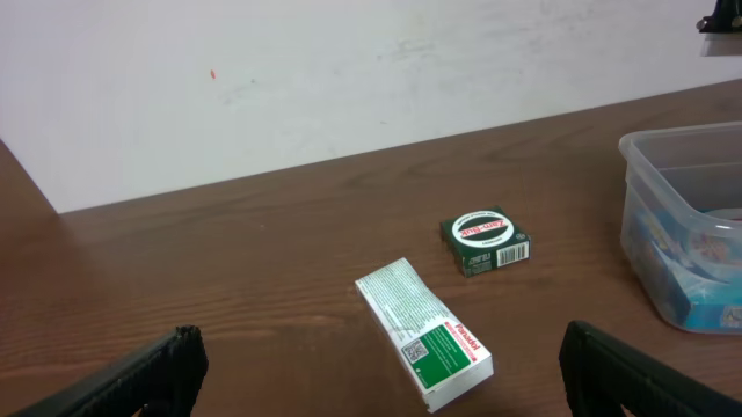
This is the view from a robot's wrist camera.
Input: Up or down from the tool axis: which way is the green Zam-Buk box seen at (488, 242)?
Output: down
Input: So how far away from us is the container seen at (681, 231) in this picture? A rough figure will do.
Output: about 9 in
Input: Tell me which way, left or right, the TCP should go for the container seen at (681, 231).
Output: right
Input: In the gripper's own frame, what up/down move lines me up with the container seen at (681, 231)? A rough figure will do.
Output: down 2 in
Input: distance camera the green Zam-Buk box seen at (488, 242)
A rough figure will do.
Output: about 13 in
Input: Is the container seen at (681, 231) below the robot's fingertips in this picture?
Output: no
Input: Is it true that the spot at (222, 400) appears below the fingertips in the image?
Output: yes
